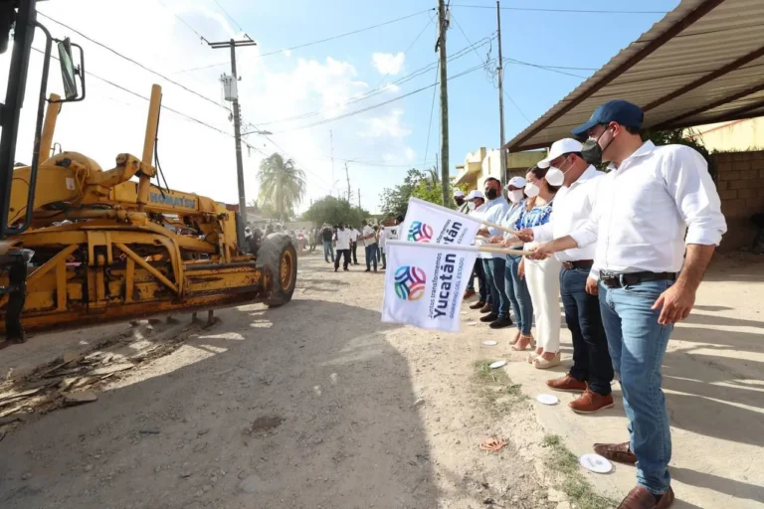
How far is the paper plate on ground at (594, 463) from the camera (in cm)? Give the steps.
Endpoints: (579, 457), (612, 470)
Physical size ≈ 19.4 cm
Size in the image = √((612 - 579)² + (470 - 457)²) = 35 px
Focal length ≈ 420 px
Depth = focal length · physical size / size in the image = 420 · 19.4 / 35 = 232.8 cm
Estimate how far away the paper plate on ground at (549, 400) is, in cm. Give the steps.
Endpoints: (536, 398), (559, 400)
Physical size ≈ 17.0 cm
Size in the image = √((559 - 536)² + (400 - 398)²) = 23 px
Depth = focal length · physical size / size in the image = 420 · 17.0 / 23 = 310.4 cm
